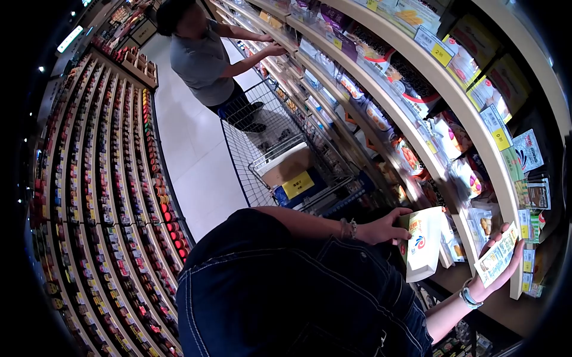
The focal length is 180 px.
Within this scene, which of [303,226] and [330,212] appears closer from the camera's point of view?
[303,226]

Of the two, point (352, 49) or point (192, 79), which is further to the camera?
point (192, 79)

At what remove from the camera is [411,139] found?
1.346 ft

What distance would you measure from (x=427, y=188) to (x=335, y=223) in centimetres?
37.8

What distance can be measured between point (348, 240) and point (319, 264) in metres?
0.133

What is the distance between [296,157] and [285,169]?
0.080 m

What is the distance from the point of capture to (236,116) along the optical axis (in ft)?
3.676

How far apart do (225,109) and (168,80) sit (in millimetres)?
2368

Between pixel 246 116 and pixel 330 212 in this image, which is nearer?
pixel 330 212

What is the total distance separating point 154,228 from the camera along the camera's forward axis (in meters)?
1.258

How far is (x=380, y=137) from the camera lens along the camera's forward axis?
2.007ft

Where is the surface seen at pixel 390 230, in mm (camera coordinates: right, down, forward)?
(159, 92, 277)

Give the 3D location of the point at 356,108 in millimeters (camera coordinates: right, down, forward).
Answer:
(223, -259, 638)

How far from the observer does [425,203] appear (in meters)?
0.531

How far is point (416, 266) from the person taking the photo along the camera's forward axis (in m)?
0.319

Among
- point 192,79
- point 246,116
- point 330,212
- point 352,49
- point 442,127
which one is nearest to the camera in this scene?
point 442,127

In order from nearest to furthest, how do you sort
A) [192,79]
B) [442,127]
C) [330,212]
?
1. [442,127]
2. [330,212]
3. [192,79]

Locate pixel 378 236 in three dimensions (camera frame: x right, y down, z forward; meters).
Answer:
(0.140, 0.105, 0.287)

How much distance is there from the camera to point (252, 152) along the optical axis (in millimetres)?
1321

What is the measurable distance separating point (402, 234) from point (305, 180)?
0.691 metres

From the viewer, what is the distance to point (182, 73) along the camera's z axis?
2.164 feet

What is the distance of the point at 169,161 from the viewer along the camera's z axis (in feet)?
6.031

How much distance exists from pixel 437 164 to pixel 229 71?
3.542 feet
